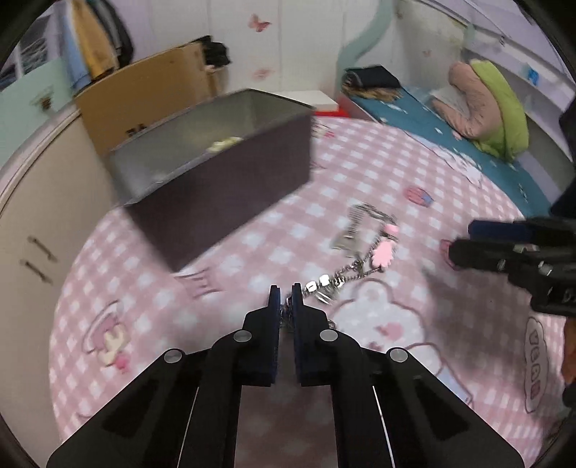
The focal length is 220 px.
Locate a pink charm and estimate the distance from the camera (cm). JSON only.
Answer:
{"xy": [384, 252], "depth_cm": 14.3}

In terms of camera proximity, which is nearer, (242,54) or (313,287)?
(313,287)

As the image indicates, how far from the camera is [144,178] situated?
167 mm

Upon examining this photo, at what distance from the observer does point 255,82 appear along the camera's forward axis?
1.12m

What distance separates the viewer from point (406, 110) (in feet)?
3.25

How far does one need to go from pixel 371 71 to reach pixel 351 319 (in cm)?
144.6

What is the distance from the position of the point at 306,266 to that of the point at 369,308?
0.05 metres

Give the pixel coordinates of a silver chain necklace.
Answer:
(358,262)

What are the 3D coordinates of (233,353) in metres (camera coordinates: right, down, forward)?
(-0.017, 0.039, 0.068)

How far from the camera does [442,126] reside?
3.035 ft

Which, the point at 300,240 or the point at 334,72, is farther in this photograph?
the point at 334,72

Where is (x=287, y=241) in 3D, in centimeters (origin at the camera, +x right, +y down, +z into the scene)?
(0.2, 0.1, 15.6)

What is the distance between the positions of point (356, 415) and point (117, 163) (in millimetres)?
207

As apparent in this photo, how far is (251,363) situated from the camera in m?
0.07

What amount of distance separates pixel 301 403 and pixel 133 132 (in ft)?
2.82

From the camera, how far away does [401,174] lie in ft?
0.65

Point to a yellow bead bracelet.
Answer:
[223, 143]

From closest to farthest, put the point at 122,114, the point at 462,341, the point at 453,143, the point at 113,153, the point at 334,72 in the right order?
the point at 462,341 < the point at 113,153 < the point at 122,114 < the point at 453,143 < the point at 334,72

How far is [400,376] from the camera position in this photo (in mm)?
54

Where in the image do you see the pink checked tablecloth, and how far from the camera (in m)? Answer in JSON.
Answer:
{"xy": [251, 237], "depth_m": 0.158}

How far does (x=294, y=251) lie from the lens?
0.494 ft
